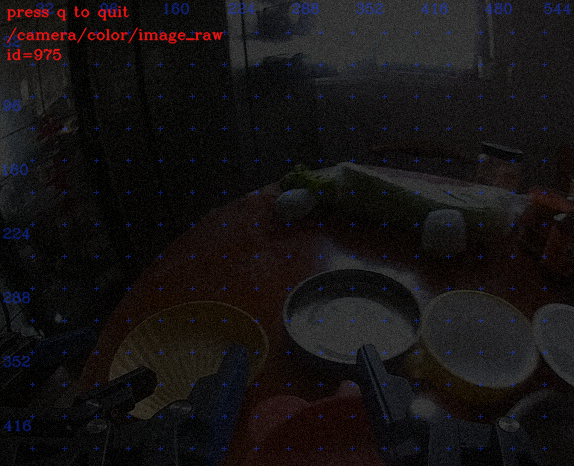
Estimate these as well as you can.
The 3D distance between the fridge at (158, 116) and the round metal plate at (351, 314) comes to 1.117 m.
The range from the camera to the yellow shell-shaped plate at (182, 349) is 0.261 m.
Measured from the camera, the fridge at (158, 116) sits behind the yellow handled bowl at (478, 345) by 0.832 m.
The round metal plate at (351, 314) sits 0.296 m from the camera.
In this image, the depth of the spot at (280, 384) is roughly 0.229 m.
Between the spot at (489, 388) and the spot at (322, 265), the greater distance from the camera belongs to the spot at (322, 265).
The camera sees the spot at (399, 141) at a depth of 1.257 m.
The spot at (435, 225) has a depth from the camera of 0.349 m.
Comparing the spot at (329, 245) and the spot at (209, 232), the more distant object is the spot at (209, 232).
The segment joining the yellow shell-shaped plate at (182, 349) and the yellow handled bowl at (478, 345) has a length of 0.289 m.
